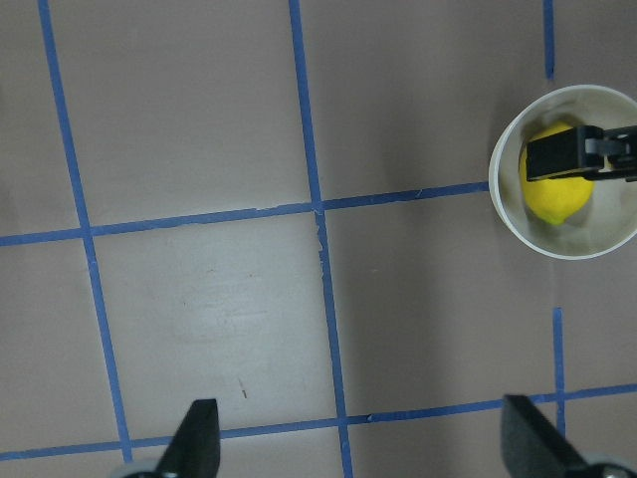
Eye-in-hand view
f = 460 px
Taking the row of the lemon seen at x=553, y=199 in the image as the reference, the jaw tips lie below it.
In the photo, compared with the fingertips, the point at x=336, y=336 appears higher.
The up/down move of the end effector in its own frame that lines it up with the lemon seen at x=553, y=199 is 65 millimeters up.
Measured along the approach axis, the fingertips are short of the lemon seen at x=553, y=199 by 269 millimeters.
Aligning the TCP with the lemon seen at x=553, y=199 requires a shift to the right.
